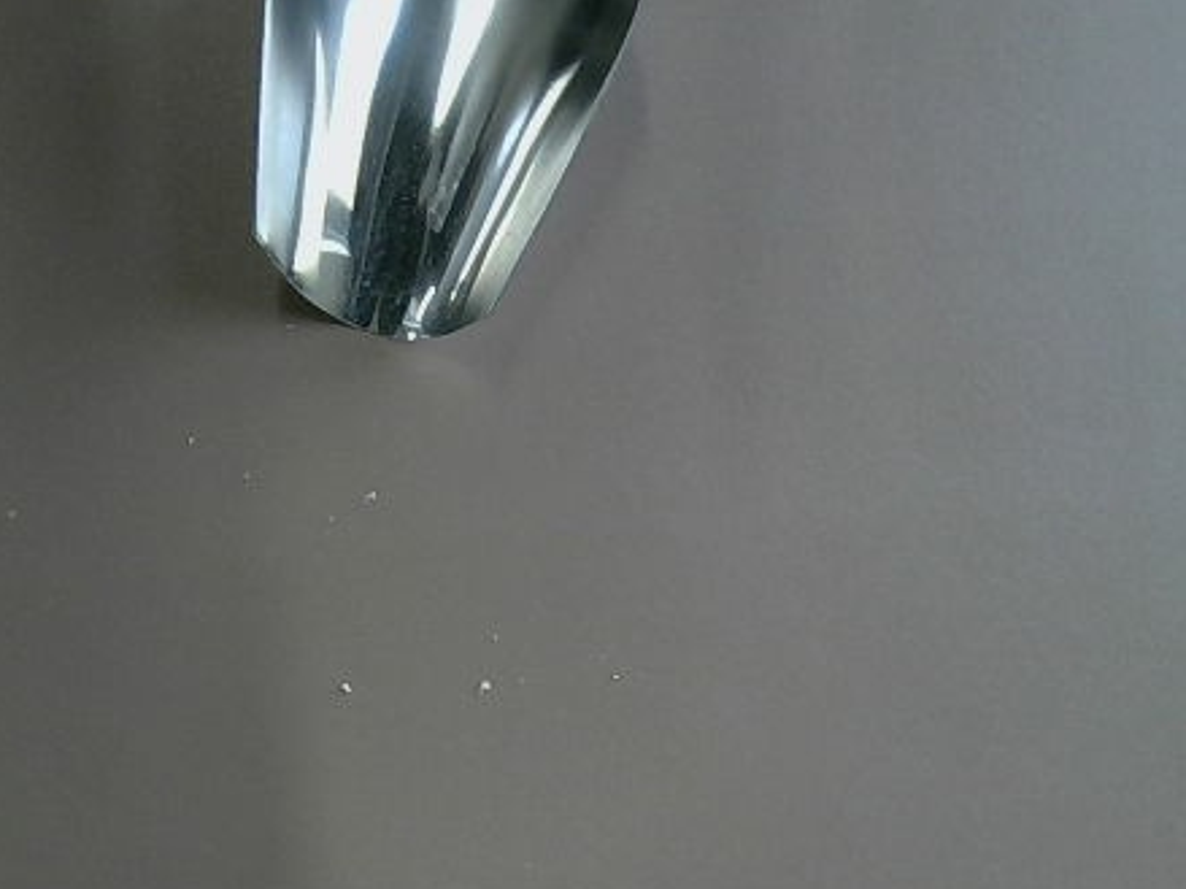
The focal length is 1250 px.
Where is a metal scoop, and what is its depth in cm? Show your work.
Position in the image: (452, 1)
Endpoints: (260, 90), (592, 104)
Apparent size = √((592 − 260)² + (104 − 90)²) = 332 px
True size ≈ 8.8 cm
Distance = focal length × true size / apparent size = 1250 × 8.8 / 332 = 33.1 cm
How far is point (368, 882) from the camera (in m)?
0.36
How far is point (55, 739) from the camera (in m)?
0.35
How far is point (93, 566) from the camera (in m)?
0.36
